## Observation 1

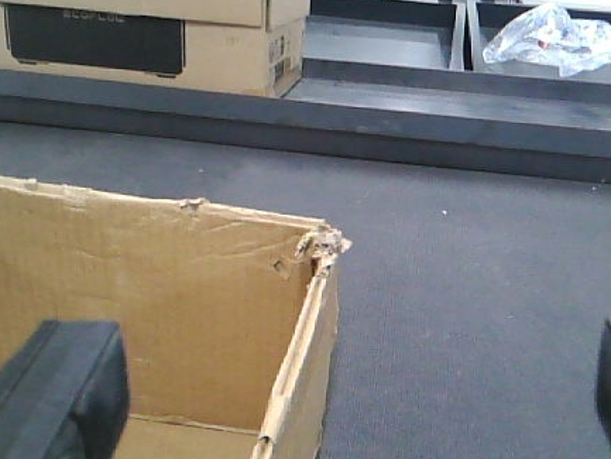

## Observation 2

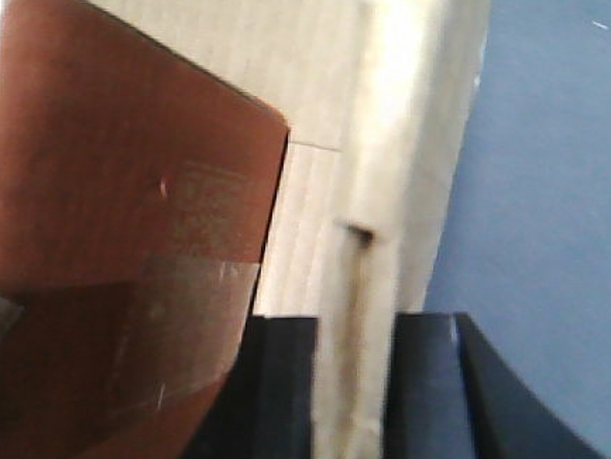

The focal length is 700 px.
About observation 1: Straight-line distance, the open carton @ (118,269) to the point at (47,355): fifteen inches.
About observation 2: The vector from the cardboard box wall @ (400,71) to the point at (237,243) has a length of six inches.
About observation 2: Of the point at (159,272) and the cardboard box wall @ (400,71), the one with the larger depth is the point at (159,272).
